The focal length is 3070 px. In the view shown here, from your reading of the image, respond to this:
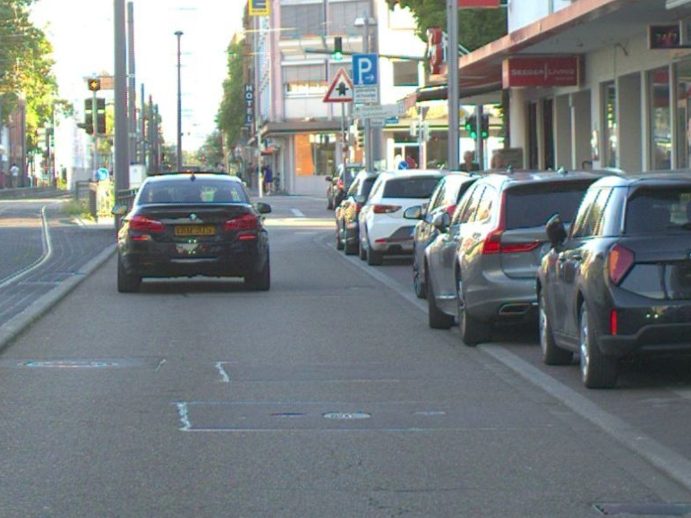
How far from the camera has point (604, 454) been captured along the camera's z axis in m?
16.6

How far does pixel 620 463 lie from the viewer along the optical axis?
53.3 feet

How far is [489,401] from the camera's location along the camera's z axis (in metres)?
20.3

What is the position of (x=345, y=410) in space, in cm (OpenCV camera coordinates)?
(0, 96, 1961)

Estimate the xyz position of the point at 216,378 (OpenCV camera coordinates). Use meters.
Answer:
(-0.95, 0.87, 22.42)

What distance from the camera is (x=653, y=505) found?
1433 cm

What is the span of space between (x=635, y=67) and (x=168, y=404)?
1246 inches

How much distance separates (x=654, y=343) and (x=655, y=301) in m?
0.27

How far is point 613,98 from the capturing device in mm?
55490

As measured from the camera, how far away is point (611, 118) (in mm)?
55501

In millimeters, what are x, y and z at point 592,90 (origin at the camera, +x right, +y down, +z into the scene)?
(4597, -3116, 57167)

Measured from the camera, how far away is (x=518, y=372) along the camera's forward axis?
2327 centimetres

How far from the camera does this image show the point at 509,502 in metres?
14.3

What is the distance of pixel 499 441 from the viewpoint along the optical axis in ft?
57.5
